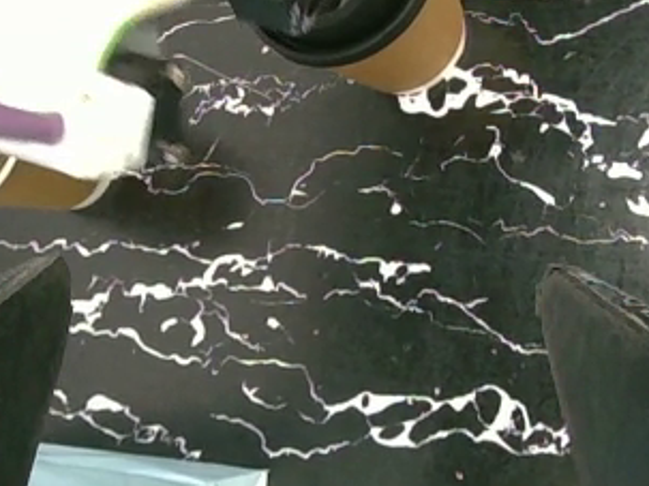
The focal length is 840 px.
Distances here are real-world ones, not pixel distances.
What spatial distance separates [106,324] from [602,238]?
0.944ft

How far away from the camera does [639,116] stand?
38.0 centimetres

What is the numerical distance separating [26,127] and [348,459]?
0.954 feet

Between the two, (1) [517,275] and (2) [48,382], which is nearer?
(2) [48,382]

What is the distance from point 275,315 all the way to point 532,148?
16.0 cm

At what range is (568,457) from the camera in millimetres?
377

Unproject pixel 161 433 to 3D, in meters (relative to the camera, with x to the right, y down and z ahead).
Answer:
(-0.091, 0.106, 0.474)

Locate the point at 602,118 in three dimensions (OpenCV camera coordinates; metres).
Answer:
(0.130, -0.058, 0.388)

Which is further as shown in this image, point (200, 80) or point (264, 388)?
point (200, 80)

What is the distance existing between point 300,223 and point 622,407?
1.125ft

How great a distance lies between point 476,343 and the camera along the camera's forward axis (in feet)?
1.32

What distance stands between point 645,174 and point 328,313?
169 mm

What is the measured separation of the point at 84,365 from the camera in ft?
1.66

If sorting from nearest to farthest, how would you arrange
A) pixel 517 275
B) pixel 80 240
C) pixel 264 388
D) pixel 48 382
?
pixel 48 382 → pixel 517 275 → pixel 264 388 → pixel 80 240

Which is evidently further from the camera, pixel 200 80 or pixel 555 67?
pixel 200 80

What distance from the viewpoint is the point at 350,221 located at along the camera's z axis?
43.8 centimetres

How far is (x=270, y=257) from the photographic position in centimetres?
45.7

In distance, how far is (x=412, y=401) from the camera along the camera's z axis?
412mm

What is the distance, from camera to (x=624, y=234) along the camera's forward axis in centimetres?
37.8

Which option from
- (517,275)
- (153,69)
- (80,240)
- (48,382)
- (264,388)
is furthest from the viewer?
(80,240)

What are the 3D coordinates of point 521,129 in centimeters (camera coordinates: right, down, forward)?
(9.6, -5.5, 40.4)

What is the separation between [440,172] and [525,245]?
5.7 cm

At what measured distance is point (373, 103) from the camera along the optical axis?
44.0 centimetres
